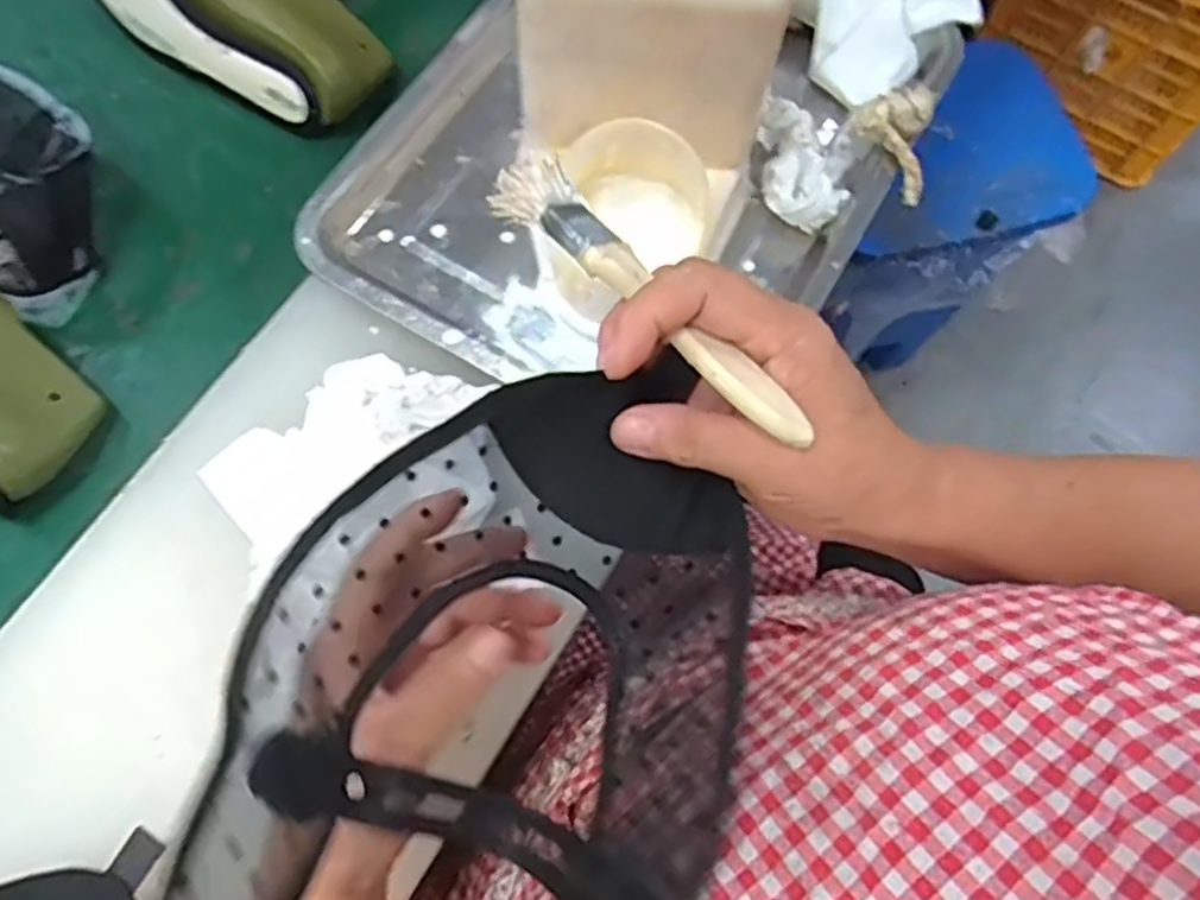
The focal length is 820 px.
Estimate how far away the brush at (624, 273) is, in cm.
29.1
